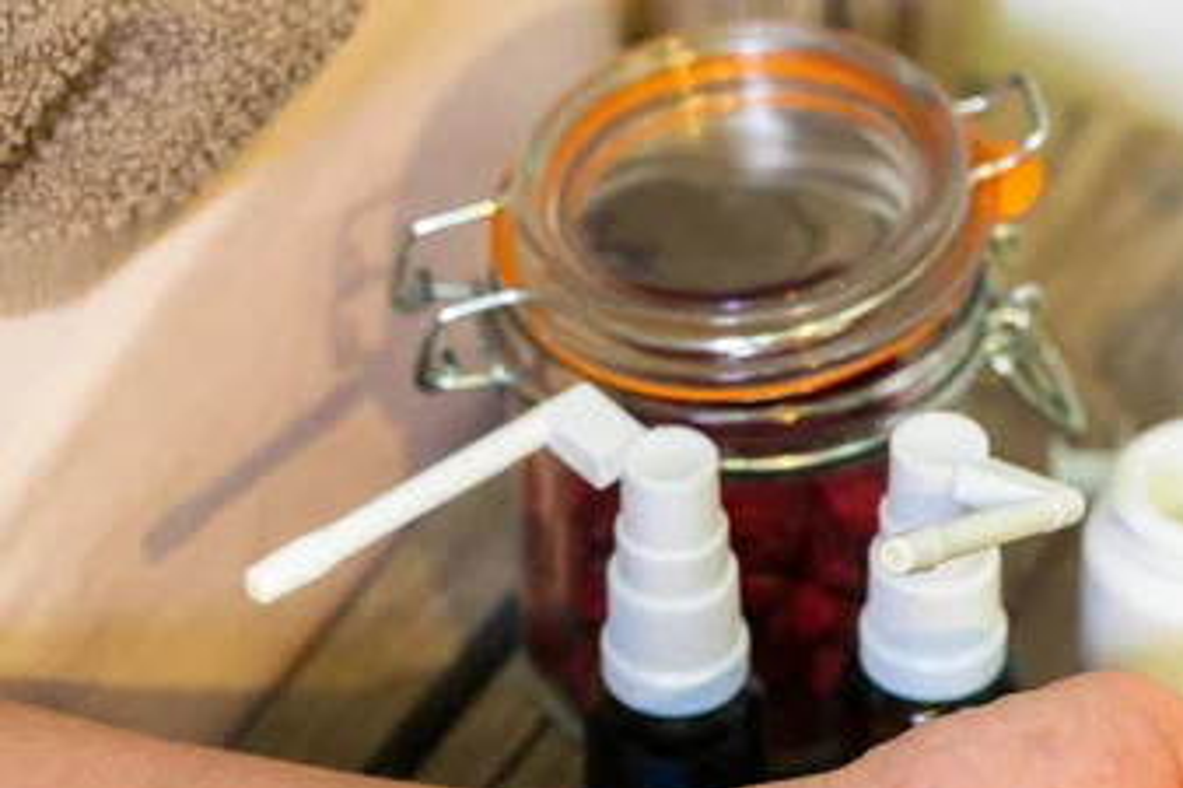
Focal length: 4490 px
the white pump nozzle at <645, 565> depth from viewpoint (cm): 90
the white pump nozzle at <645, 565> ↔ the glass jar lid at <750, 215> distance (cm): 10
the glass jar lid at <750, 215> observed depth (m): 0.95
